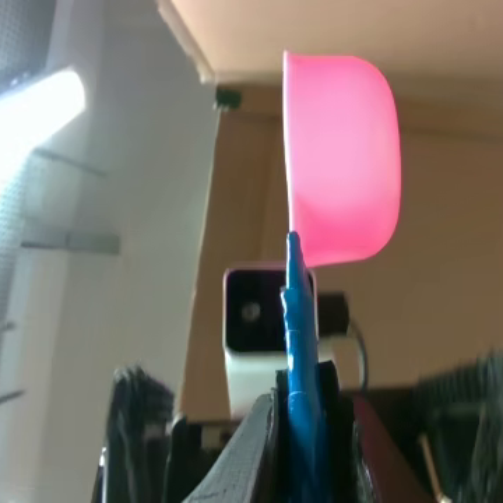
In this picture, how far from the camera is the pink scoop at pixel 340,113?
About 13 cm.
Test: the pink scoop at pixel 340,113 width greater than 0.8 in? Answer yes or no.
yes
